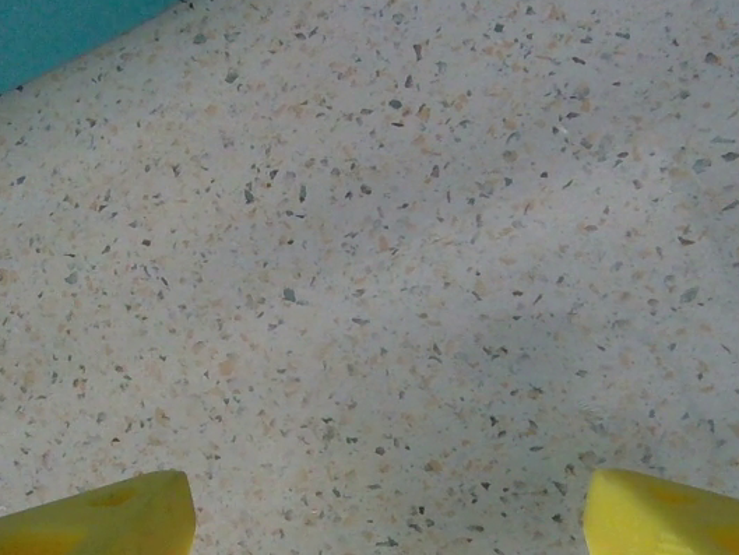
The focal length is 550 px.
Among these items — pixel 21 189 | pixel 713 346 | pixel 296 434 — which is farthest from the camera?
pixel 21 189

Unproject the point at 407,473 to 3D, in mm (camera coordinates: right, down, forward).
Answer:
(9, 49, 135)

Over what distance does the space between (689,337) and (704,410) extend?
0.055ft

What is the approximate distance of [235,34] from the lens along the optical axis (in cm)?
16.4

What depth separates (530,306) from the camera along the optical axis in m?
0.133

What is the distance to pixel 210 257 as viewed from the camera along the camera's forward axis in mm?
157

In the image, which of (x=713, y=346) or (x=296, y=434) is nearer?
(x=713, y=346)

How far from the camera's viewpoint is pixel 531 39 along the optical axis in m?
0.142

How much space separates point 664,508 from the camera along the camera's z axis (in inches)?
2.85

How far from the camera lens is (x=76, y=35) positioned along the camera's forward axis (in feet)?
0.522

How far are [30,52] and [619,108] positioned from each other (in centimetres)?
16.2

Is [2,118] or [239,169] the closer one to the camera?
[239,169]

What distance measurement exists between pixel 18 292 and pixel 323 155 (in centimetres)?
10.6

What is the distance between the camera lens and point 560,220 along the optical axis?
0.134m

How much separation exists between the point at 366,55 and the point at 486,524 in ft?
0.416

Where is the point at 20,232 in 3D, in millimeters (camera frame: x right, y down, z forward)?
(-111, -14, 174)

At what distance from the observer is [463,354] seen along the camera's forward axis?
136 mm

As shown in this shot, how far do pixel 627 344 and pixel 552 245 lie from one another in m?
0.029

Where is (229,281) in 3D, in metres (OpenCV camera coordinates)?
(-0.039, 0.001, 0.154)

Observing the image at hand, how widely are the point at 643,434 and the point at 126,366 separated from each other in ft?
0.455

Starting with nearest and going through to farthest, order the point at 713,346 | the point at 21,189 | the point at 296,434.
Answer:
the point at 713,346 < the point at 296,434 < the point at 21,189

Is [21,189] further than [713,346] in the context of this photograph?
Yes

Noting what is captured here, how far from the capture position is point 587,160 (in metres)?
0.135
